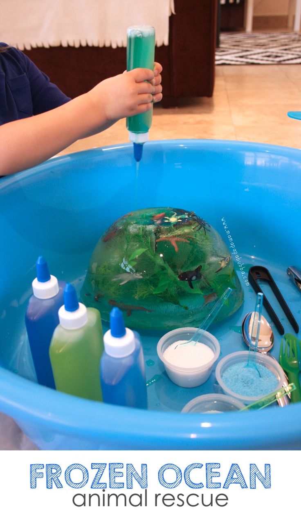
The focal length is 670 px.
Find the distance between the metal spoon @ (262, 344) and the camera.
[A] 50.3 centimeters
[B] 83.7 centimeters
B
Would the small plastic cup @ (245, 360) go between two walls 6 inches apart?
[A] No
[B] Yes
B
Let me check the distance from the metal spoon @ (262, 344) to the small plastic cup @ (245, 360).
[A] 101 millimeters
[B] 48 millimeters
B
